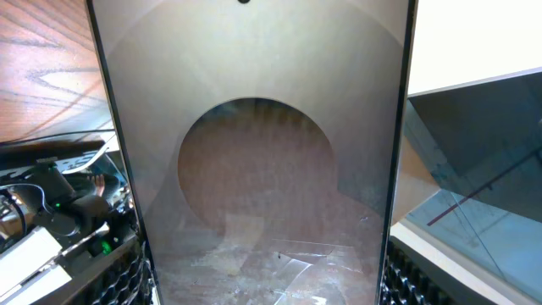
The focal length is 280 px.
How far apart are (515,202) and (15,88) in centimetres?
123.0

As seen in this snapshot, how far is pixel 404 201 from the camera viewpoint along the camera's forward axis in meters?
1.026

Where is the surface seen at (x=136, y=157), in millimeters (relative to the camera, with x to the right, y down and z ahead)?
(-44, 1, 88)

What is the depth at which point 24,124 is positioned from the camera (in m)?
0.359

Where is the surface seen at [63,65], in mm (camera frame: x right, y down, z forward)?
(-234, -97, 302)

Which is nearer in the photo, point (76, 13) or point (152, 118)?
point (152, 118)

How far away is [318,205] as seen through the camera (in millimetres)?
91

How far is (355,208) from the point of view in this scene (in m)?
0.091

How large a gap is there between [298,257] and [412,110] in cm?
108.7

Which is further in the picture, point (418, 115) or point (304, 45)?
point (418, 115)

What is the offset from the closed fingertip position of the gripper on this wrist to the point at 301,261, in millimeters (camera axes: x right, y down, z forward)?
(11, 5, 2)

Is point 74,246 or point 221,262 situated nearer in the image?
point 221,262

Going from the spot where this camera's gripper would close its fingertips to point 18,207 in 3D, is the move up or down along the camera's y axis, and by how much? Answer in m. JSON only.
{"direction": "down", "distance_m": 0.049}

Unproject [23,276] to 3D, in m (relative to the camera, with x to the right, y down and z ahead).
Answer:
(-0.374, 0.185, 0.408)

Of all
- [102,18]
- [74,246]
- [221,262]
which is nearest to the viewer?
[102,18]

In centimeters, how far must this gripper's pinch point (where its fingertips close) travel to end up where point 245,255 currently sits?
1.0

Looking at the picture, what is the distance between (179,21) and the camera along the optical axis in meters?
0.075

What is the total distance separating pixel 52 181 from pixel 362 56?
519 mm

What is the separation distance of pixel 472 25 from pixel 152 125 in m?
0.634

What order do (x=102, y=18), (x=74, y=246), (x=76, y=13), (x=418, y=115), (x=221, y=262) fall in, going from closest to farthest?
1. (x=102, y=18)
2. (x=221, y=262)
3. (x=76, y=13)
4. (x=74, y=246)
5. (x=418, y=115)

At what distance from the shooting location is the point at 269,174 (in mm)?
88

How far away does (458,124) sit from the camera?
88.4 cm

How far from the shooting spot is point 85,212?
423mm

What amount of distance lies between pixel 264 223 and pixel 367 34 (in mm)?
66

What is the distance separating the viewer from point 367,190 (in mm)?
89

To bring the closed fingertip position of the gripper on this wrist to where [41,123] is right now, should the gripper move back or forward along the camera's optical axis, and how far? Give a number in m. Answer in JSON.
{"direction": "forward", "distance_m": 0.287}

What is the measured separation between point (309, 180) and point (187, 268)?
5.5 cm
